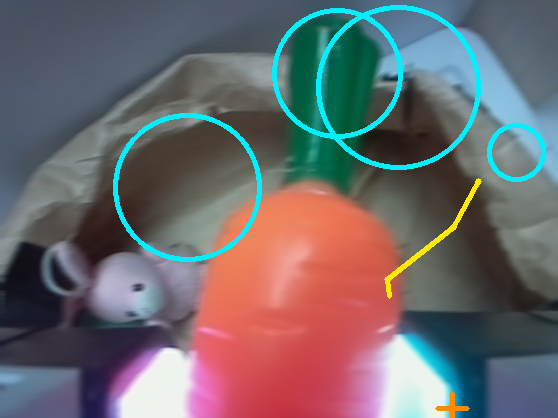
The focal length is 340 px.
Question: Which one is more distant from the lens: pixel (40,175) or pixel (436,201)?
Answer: pixel (436,201)

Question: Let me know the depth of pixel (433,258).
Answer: 21.4 cm

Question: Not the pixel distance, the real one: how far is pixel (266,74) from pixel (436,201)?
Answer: 14.4 cm

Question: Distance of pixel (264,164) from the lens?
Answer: 22.7 cm

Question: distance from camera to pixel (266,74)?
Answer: 13.1 cm

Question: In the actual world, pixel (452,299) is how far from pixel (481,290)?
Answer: 1.8 cm

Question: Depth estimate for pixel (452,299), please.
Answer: 20.9 cm

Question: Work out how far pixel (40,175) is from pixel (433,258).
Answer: 21.5 cm

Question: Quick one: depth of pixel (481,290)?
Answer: 20.7 cm

